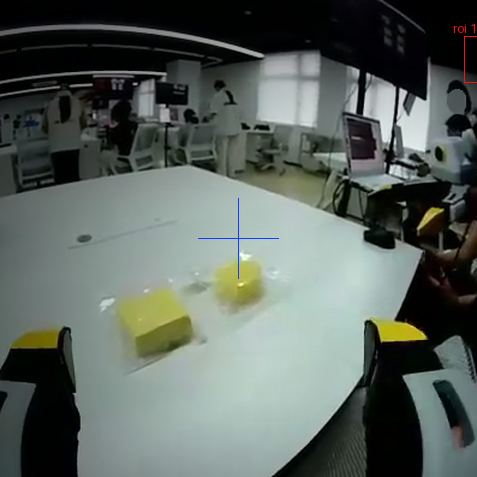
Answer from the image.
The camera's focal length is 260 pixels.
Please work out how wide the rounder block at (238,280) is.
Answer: 3.1 in
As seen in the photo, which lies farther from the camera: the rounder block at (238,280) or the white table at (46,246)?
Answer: The white table
